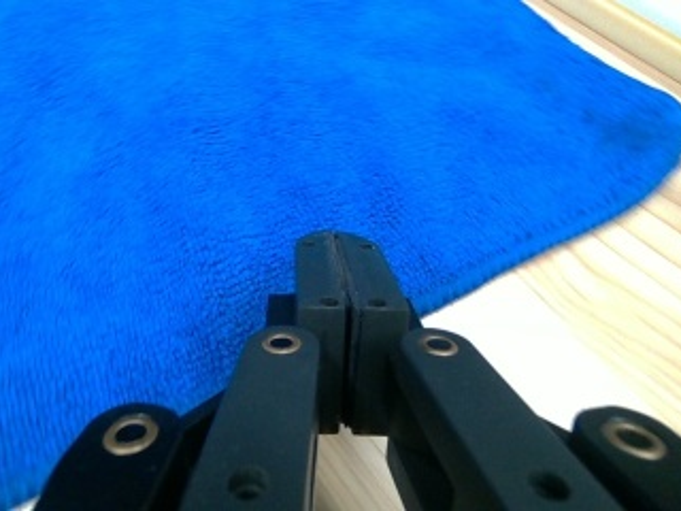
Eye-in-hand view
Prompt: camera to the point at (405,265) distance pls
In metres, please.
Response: roughly 0.124 metres

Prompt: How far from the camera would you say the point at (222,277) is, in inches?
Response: roughly 4.7 inches

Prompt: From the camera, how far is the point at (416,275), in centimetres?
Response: roughly 12.1 centimetres

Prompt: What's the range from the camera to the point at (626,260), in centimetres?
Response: roughly 14.4 centimetres

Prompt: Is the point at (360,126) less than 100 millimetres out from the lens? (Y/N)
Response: N

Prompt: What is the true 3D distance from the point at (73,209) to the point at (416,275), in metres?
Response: roughly 0.106 metres

